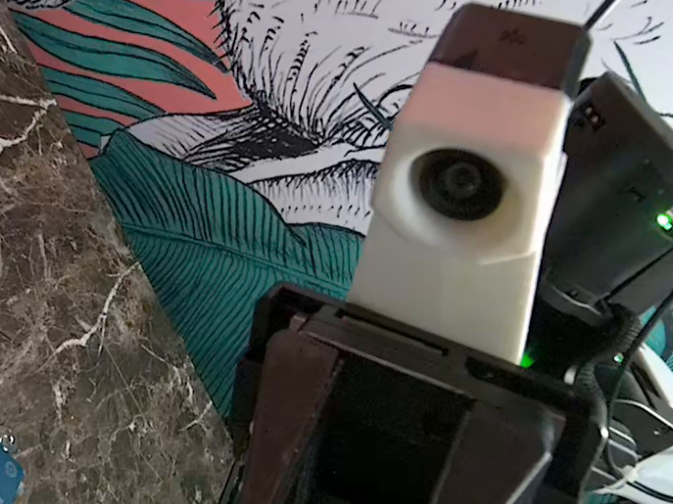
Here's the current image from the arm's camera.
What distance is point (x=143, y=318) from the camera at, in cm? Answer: 65.3
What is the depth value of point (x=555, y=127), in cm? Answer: 14.0
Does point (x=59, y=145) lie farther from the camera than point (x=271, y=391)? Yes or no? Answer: yes
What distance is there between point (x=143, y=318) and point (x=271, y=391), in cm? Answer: 51.6
